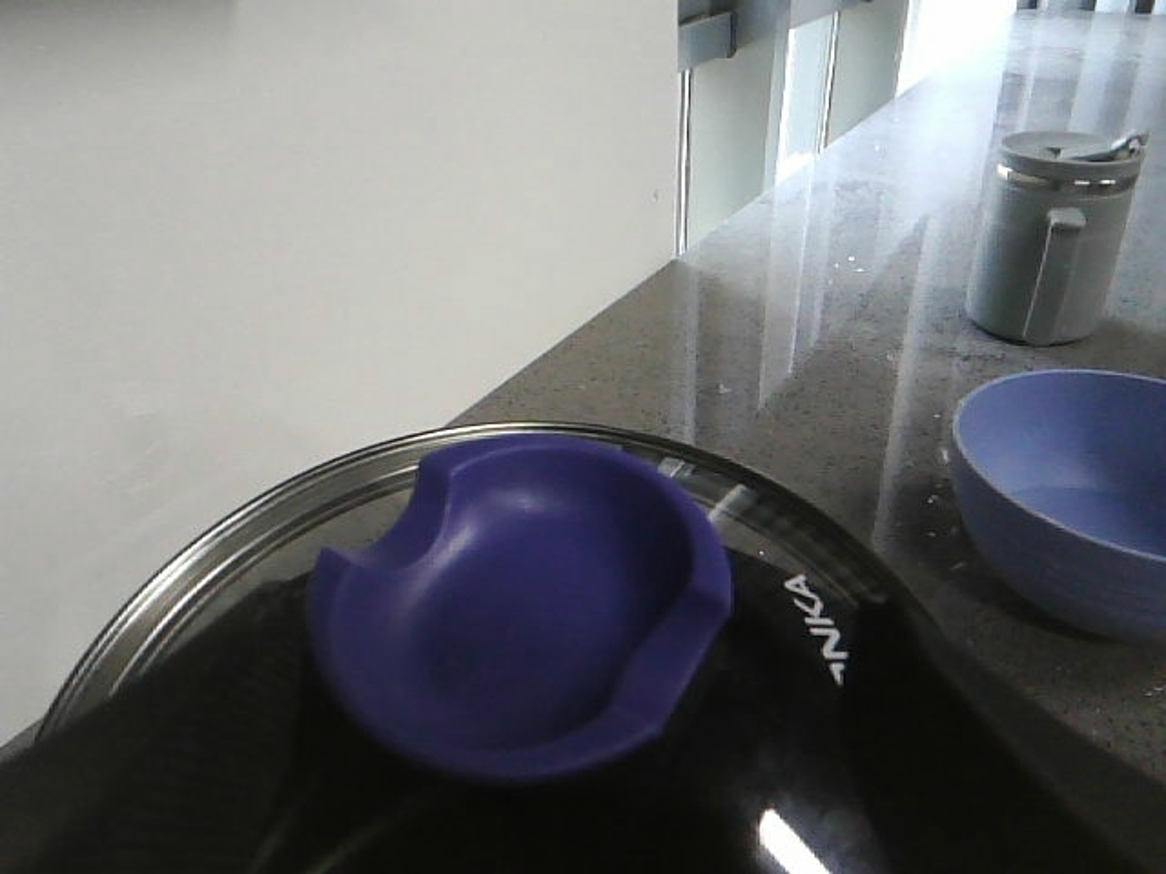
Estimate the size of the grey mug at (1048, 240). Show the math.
Physical span ≈ 13.9 cm
Endpoints: (1023, 341), (1076, 134)
Span in pixels = √((1076 − 1023)² + (341 − 134)²) = 214 px
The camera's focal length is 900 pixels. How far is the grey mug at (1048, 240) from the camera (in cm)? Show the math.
Distance from the camera = focal length × physical span ÷ span in pixels = 900 × 13.9 ÷ 214 = 58.5 cm
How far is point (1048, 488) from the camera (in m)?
0.448
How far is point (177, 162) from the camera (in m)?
0.342
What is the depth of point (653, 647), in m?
0.110
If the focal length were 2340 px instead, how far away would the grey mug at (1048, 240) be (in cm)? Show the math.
Distance from the camera = focal length × physical span ÷ span in pixels = 2340 × 13.9 ÷ 214 = 152.0 cm
